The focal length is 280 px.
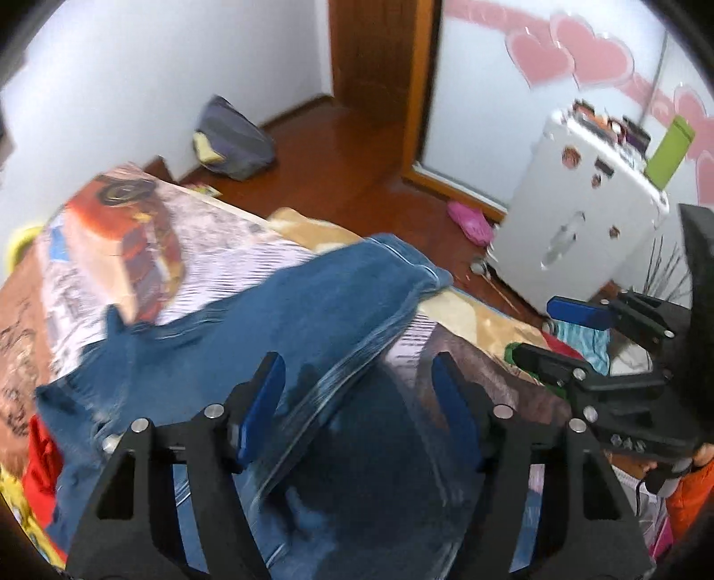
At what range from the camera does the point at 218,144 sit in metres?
1.02

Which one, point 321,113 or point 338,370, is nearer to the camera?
point 338,370

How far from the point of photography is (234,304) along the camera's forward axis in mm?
235

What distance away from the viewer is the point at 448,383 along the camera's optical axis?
97 mm

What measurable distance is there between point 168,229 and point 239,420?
40.1 centimetres

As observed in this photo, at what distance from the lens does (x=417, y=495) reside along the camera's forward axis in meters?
0.14

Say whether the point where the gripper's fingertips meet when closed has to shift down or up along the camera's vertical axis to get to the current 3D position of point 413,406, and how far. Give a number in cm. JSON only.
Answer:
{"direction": "down", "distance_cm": 4.6}

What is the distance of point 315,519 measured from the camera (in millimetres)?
133

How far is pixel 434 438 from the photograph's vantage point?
0.16m

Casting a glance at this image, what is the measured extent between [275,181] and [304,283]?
112.0 cm

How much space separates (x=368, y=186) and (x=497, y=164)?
0.56 meters

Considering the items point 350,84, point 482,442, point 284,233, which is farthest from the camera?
point 350,84

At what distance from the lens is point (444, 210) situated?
1068mm

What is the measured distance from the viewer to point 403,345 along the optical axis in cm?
21.6

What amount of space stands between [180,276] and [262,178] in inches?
41.52

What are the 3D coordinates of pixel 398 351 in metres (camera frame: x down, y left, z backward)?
(0.049, -0.032, -0.212)

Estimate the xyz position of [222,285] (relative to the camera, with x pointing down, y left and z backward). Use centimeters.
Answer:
(-0.4, 14.2, -26.5)

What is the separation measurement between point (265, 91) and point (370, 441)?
5.847ft

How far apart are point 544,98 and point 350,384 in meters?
0.96

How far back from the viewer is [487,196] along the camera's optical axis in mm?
976

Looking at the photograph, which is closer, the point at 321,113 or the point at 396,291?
the point at 396,291

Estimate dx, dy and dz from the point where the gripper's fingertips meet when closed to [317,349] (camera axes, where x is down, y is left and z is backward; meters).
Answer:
(0.007, 0.027, -0.058)

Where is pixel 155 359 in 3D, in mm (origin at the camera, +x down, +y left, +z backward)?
(64, 183, -195)

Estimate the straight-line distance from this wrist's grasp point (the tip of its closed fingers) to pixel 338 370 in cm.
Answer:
5.5

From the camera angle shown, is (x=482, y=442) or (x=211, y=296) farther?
(x=211, y=296)

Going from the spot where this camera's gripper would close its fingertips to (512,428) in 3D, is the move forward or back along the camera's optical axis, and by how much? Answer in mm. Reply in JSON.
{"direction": "back", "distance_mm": 66}

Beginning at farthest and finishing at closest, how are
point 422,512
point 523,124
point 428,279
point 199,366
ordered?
1. point 523,124
2. point 428,279
3. point 199,366
4. point 422,512
